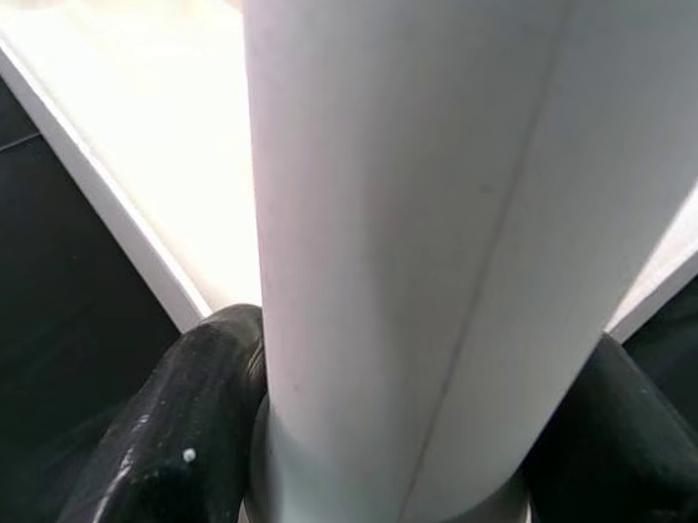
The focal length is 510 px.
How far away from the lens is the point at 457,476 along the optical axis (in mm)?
58

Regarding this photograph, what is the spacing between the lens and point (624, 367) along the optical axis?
65mm

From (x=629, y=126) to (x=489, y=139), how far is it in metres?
0.012

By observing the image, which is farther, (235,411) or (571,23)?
(235,411)

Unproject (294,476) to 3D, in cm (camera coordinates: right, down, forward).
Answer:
(-0.7, 2.8, 6.4)

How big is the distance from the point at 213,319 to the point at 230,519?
0.098ft

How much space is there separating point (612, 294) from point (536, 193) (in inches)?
0.68

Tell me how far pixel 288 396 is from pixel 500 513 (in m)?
0.033

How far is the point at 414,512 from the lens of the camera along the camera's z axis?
0.199 ft

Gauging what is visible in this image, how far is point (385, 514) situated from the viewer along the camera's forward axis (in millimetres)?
61

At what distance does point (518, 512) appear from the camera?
6.9 centimetres

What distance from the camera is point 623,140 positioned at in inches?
1.74

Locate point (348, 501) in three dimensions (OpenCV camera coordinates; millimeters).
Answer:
(0, 30, 61)

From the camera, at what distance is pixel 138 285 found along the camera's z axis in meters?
0.186

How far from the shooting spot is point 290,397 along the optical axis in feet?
0.196

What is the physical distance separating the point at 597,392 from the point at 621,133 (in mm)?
33

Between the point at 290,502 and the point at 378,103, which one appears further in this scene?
the point at 290,502

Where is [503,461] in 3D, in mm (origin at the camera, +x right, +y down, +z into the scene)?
(19, 24, 61)

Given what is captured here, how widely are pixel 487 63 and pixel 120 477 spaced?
2.12 inches

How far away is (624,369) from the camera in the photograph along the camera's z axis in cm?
6.4

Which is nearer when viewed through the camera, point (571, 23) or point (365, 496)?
point (571, 23)
